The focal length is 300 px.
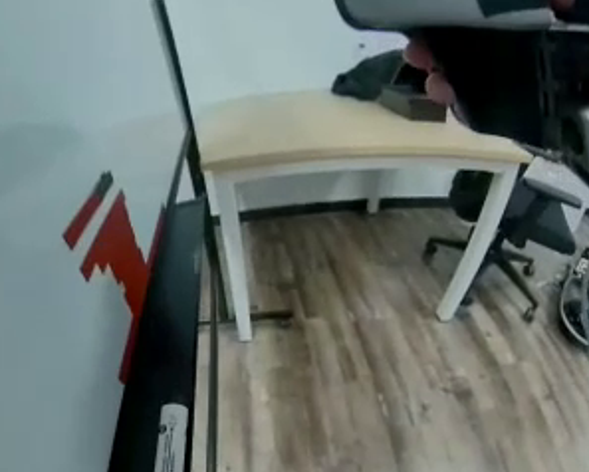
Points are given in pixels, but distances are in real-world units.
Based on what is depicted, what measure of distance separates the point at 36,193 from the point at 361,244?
1.775m

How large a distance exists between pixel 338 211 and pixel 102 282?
198.6 centimetres

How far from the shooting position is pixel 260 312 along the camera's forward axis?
48.96 inches

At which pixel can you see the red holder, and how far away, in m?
(106, 240), 0.171 m

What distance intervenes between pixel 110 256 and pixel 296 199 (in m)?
1.826

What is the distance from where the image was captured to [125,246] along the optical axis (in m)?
0.203

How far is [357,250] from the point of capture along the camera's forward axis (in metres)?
1.770

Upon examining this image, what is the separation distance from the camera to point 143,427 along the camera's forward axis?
128 mm

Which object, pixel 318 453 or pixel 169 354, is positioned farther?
pixel 318 453

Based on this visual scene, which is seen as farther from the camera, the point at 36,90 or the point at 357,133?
the point at 357,133

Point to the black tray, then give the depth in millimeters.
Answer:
[159, 316], 204 millimeters

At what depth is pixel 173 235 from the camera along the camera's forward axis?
0.313 metres

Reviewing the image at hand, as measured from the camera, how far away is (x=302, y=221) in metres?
1.996

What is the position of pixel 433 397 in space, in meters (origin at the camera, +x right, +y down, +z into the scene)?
(0.560, 0.549, 1.066)

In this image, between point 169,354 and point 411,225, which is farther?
point 411,225

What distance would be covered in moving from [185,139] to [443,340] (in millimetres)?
1255

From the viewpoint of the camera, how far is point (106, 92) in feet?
0.734

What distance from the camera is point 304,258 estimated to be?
5.527ft

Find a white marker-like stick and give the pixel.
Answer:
(167, 443)

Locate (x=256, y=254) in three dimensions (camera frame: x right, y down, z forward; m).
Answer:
(-0.201, 0.100, 1.697)
